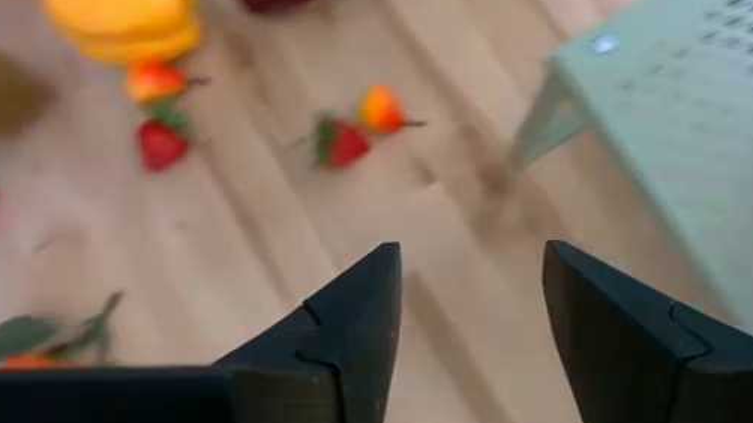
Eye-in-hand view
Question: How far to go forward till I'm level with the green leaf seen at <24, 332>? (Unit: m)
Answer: The green leaf seen at <24, 332>: 0.142m.

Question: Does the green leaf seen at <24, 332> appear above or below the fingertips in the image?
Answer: In the image, the green leaf seen at <24, 332> is below the fingertips.

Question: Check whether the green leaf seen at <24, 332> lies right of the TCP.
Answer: No

